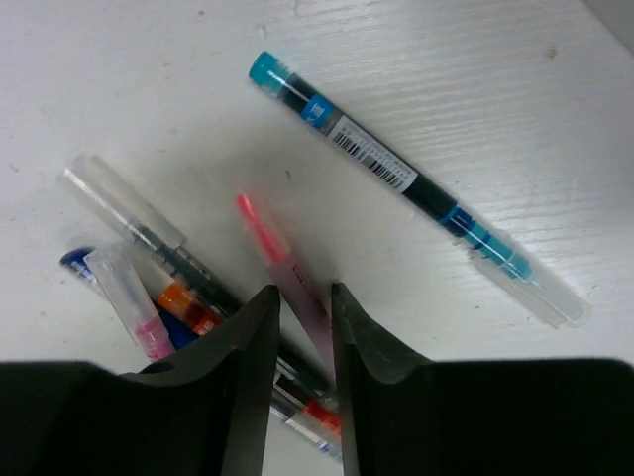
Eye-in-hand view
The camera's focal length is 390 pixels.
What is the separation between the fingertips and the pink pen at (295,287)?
0.005 m
